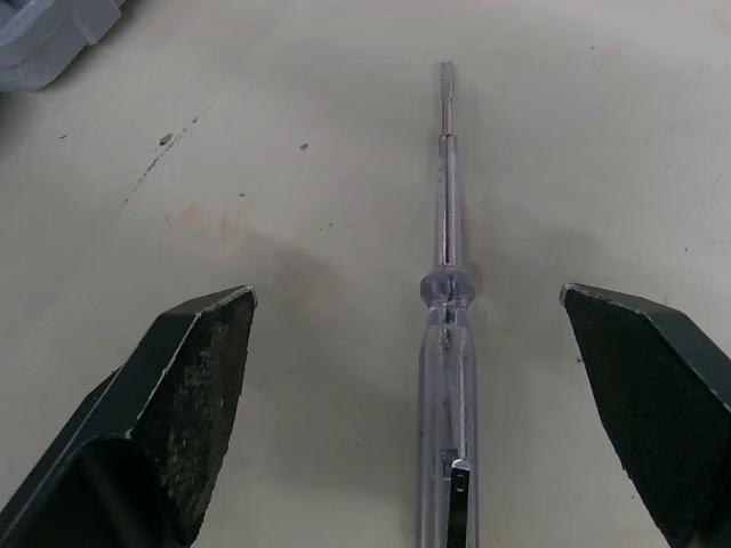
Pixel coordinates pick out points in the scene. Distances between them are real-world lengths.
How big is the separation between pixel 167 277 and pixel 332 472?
66mm

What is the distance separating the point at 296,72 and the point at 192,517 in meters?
0.124

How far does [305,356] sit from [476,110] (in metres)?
0.086

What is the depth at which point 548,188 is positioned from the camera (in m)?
0.123

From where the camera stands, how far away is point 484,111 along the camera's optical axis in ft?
0.430

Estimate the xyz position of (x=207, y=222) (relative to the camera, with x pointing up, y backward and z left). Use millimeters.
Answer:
(15, -125, 44)

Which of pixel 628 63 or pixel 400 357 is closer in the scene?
pixel 400 357

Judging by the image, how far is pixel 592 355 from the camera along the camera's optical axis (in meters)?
0.087

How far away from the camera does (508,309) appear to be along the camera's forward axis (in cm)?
11.0

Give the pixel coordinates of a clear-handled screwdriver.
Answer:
[446, 344]

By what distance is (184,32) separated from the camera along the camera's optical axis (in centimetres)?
14.5

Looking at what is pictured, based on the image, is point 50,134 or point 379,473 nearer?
point 379,473

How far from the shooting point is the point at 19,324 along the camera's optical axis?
11.4cm

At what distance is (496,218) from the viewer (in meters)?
0.119

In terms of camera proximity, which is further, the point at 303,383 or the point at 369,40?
the point at 369,40

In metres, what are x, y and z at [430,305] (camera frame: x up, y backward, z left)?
(-0.007, -0.109, -0.016)

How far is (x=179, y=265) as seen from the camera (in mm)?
121

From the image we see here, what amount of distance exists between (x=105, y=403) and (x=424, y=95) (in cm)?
11.6
